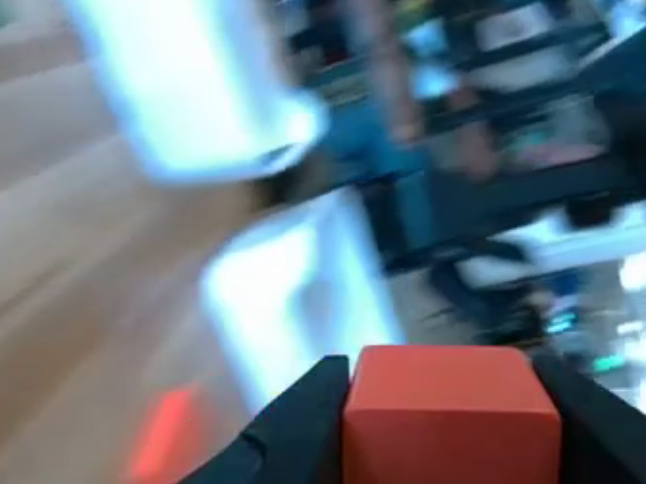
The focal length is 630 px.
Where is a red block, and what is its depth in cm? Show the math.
Position in the image: (452, 423)
Edge pixels: (344, 478), (556, 478)
Size in the image = 556 - 344 = 212 px
Real size ≈ 2.8 cm
Distance = focal length × real size / size in the image = 630 × 2.8 / 212 = 8.3 cm
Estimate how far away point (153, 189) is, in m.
0.412
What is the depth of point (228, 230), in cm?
50.1
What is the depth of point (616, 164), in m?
0.321
